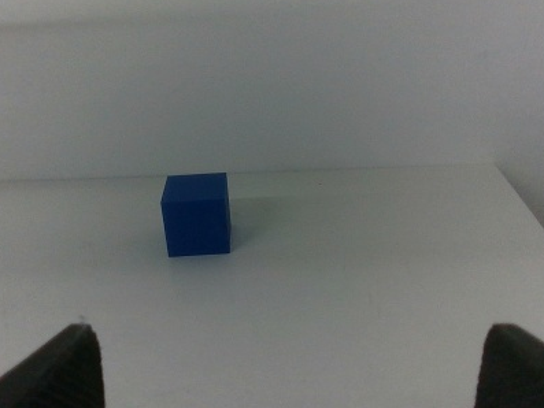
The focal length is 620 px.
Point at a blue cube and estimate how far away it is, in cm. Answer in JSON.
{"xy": [195, 204], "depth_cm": 48.4}
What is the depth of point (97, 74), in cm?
62.8
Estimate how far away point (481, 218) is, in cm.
55.5
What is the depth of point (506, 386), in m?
0.106
